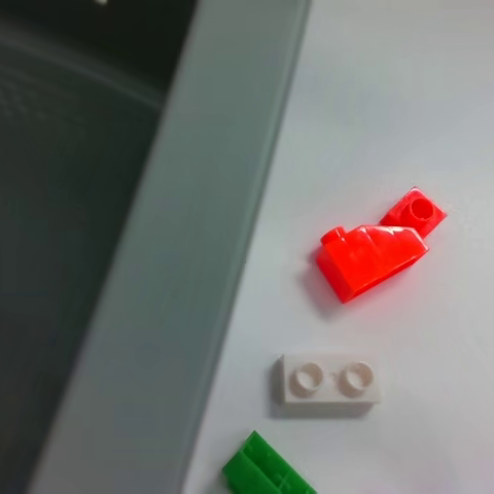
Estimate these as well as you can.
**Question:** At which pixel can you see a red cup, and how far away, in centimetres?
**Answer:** not in this picture

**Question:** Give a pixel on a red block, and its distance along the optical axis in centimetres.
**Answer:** (368, 257), 21 centimetres

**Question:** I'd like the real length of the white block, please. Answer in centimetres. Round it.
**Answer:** about 3 centimetres

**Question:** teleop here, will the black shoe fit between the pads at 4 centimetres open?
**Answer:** black shoe not visible

